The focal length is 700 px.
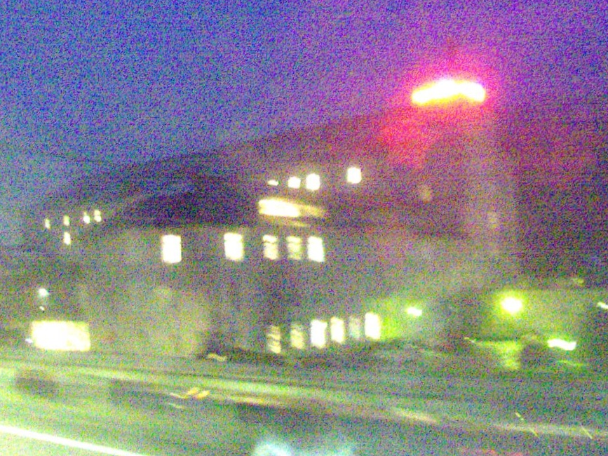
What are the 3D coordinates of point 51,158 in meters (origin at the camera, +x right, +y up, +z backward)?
(-7.15, 1.95, -19.26)

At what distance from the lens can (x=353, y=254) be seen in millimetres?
64981

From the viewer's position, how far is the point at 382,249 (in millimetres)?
69030

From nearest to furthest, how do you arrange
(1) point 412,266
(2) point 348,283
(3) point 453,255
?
1. (2) point 348,283
2. (1) point 412,266
3. (3) point 453,255

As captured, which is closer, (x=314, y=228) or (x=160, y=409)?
(x=160, y=409)

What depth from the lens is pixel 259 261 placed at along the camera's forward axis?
52.8 meters

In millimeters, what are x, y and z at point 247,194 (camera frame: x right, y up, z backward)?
(-4456, 2548, -55401)

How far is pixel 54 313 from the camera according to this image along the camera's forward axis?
205ft

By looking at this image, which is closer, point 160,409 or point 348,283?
point 160,409

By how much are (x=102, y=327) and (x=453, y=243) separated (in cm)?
4404

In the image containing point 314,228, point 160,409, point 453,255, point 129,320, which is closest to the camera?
point 160,409

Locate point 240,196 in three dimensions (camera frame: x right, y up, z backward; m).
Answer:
(-5.14, 2.41, -56.11)

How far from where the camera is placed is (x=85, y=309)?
54.3 meters

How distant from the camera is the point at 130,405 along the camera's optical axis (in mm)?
21997

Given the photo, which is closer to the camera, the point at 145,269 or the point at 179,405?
the point at 179,405

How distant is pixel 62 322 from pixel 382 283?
30.2 metres

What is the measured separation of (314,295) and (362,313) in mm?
7721

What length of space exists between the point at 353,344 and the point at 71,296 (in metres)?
27.2

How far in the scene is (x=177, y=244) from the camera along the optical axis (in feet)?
160

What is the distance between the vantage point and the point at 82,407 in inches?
859

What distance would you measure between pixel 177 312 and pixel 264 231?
9551 millimetres

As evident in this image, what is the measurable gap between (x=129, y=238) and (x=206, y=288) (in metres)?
8.27

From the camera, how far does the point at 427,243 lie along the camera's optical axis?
7724 centimetres
